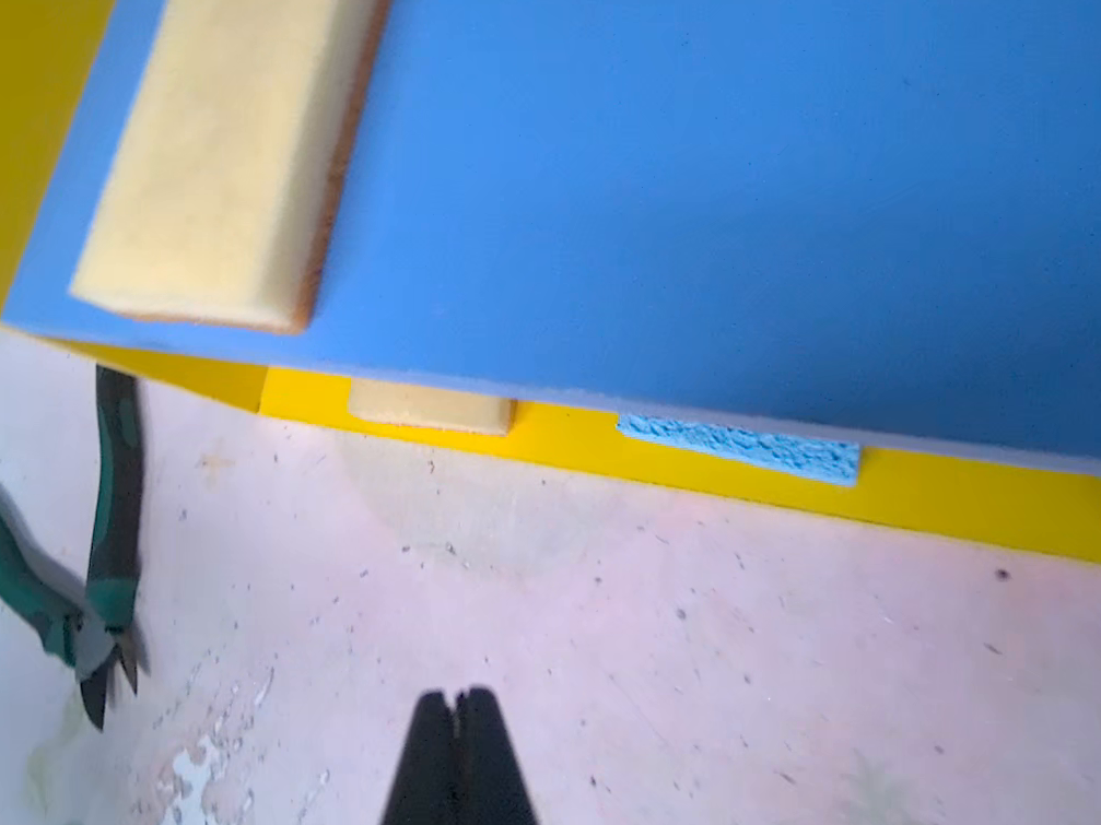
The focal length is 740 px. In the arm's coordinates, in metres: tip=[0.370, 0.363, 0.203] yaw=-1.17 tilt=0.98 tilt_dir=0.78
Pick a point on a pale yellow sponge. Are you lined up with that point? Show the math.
Pale yellow sponge: pixel (397, 404)
Spot straight below the gripper: (715, 683)
Error right in the picture ≈ -0.102 m
Error up in the picture ≈ 0.094 m
Picture right, in the arm's axes = (cos(yaw), sin(yaw)) = (cos(-1.17), sin(-1.17)) = (0.390, -0.921)
Picture up, in the arm's axes = (-sin(yaw), cos(yaw)) = (0.921, 0.390)
Move = error right × picture right + error up × picture up = -0.102 × (0.390, -0.921) + 0.094 × (0.921, 0.390) = (0.047, 0.131) m
New position = tip + move = (0.370, 0.363) + (0.047, 0.131) = (0.417, 0.494) m
Length of the move = √(0.047² + 0.131²) = 0.139 m
Lined up (within 0.02 m)? 0.139 ≥ 0.02, so no
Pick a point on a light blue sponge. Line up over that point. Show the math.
Light blue sponge: pixel (834, 463)
Spot straight below the gripper: (715, 683)
Error right in the picture ≈ 0.049 m
Error up in the picture ≈ 0.059 m
Picture right, in the arm's axes = (cos(yaw), sin(yaw)) = (cos(-1.17), sin(-1.17)) = (0.390, -0.921)
Picture up, in the arm's axes = (-sin(yaw), cos(yaw)) = (0.921, 0.390)
Move = error right × picture right + error up × picture up = 0.049 × (0.390, -0.921) + 0.059 × (0.921, 0.390) = (0.073, -0.022) m
New position = tip + move = (0.370, 0.363) + (0.073, -0.022) = (0.443, 0.341) m
Length of the move = √(0.073² + (-0.022)²) = 0.076 m
Lined up already (within 0.02 m)? 0.076 ≥ 0.02, so no
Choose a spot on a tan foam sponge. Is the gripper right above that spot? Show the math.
Tan foam sponge: pixel (207, 240)
Spot straight below the gripper: (715, 683)
Error right in the picture ≈ -0.077 m
Error up in the picture ≈ 0.096 m
Picture right, in the arm's axes = (cos(yaw), sin(yaw)) = (cos(-1.17), sin(-1.17)) = (0.390, -0.921)
Picture up, in the arm's axes = (-sin(yaw), cos(yaw)) = (0.921, 0.390)
Move = error right × picture right + error up × picture up = -0.077 × (0.390, -0.921) + 0.096 × (0.921, 0.390) = (0.058, 0.108) m
New position = tip + move = (0.370, 0.363) + (0.058, 0.108) = (0.428, 0.471) m
Length of the move = √(0.058² + 0.108²) = 0.123 m
Lined up (within 0.02 m)? 0.123 ≥ 0.02, so no
